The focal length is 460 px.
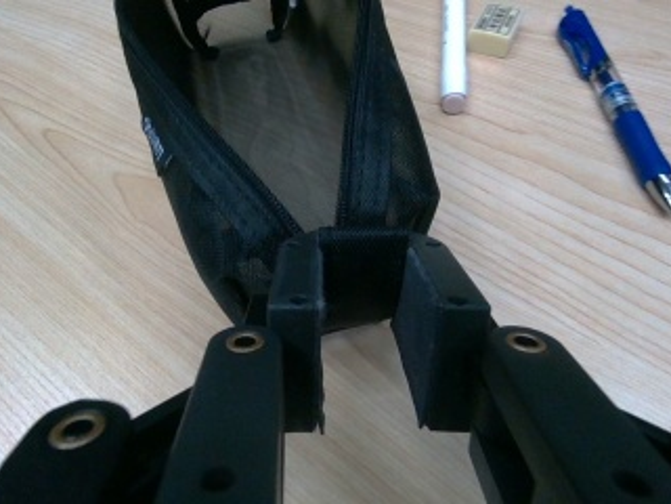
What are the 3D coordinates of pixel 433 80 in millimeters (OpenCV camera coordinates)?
(51, -91, 243)

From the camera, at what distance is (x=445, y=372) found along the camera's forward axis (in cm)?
7.9

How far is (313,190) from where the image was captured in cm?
19.9

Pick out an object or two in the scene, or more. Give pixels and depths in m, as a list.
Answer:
- pencil case [290, 127]: 0.221 m
- small eraser [495, 26]: 0.248 m

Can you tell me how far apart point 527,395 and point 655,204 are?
6.82 inches

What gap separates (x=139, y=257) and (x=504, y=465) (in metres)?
0.16

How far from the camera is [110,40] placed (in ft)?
0.91

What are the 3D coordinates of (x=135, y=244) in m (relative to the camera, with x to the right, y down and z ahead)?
(-0.085, -0.003, 0.189)

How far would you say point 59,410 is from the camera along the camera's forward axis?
60 millimetres

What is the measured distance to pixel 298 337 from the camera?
0.246 ft

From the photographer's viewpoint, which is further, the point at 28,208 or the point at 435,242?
the point at 28,208

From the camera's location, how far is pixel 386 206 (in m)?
0.11

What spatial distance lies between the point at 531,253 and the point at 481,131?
0.07m

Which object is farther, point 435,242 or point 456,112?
point 456,112

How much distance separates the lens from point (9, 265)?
185mm

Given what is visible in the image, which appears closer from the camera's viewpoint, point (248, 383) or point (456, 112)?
point (248, 383)

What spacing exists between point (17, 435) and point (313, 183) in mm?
144

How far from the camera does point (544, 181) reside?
0.661 ft
